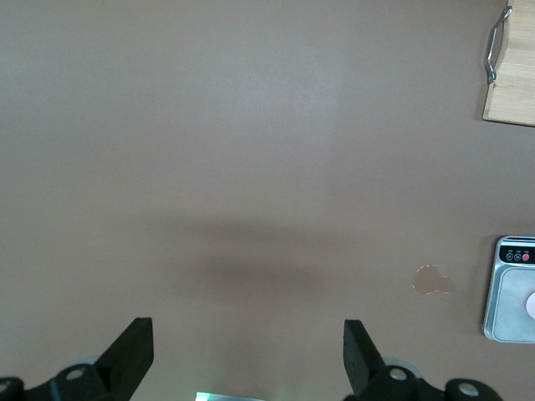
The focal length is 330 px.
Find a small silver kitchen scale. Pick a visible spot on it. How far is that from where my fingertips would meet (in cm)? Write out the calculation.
Where the fingertips would meet: at (249, 326), depth ~ 16.4 cm
Small silver kitchen scale: at (510, 317), depth ~ 58.1 cm
Forward = object depth - fingertip depth = 58.1 - 16.4 = 41.7 cm
Right of the fingertips ~ 44.5 cm
Down from the fingertips ~ 14.2 cm
Straight-line distance = sqrt(forward**2 + right**2 + down**2) = sqrt(41.7**2 + 44.5**2 + 14.2**2) = 62.6 cm
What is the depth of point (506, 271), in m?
0.570
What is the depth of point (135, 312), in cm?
62.5
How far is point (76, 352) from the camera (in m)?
0.642
